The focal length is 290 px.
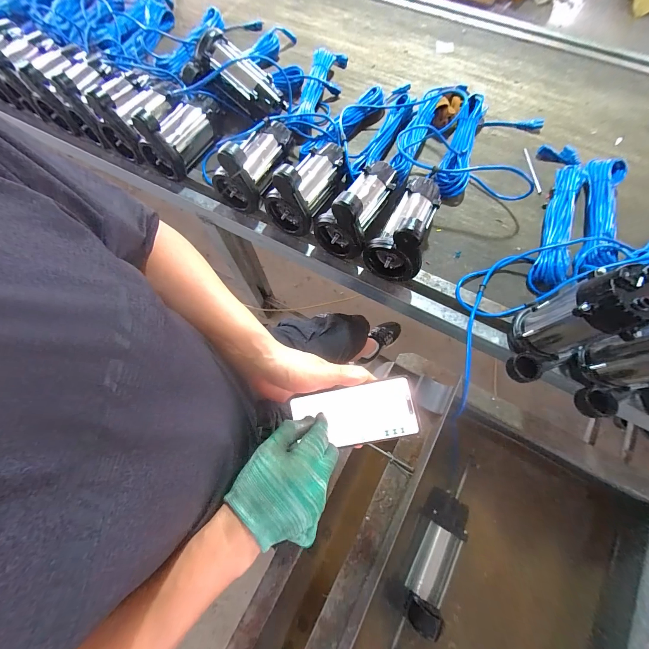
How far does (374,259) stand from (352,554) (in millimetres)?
581

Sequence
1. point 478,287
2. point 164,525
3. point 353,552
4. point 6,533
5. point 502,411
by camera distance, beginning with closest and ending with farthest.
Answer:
point 6,533 → point 164,525 → point 353,552 → point 502,411 → point 478,287

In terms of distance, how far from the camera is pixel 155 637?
0.828 ft

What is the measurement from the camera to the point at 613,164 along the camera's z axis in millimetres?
719

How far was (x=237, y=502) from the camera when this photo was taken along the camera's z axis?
0.283m

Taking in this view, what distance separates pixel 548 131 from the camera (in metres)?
0.827

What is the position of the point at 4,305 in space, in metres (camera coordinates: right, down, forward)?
(-0.168, -0.010, 0.150)

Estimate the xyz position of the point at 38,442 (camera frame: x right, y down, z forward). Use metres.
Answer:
(-0.154, 0.063, 0.153)

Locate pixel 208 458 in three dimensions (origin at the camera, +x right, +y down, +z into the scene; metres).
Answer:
(-0.114, 0.131, 0.281)

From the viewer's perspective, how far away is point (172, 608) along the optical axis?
10.11 inches

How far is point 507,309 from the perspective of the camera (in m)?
0.630

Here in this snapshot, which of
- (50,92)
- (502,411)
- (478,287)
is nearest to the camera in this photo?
(502,411)

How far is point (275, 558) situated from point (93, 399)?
48.4 centimetres

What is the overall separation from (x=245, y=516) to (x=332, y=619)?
1.191ft

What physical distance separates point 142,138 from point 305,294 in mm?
998

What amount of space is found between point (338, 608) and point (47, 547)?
19.49 inches

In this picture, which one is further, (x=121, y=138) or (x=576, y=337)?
(x=121, y=138)

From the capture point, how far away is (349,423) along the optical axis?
1.237ft

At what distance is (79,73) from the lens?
2.837 feet

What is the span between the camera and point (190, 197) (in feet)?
2.552

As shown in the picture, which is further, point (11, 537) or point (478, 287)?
point (478, 287)

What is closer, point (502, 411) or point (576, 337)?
point (576, 337)

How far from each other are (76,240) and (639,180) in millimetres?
1227
